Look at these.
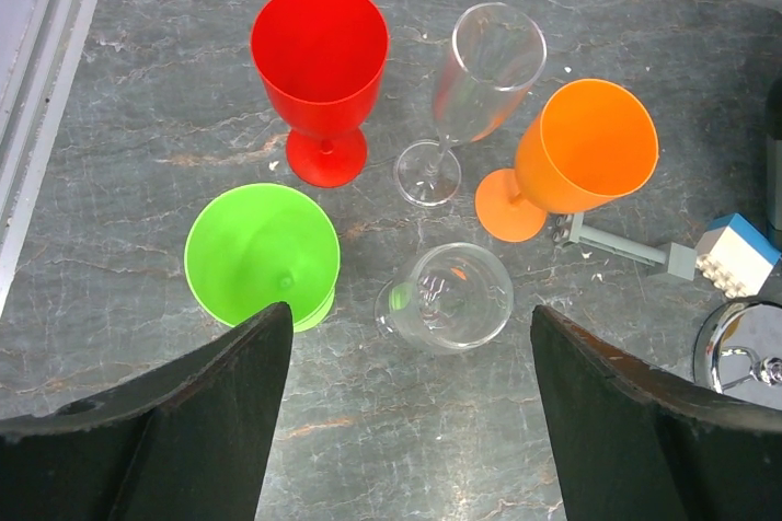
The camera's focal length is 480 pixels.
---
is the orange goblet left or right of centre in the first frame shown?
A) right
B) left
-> A
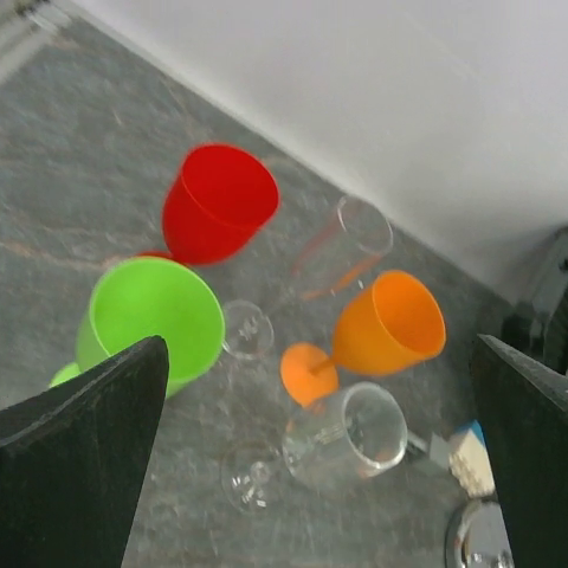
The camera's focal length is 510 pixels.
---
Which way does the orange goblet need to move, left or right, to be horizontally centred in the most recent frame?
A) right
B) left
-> B
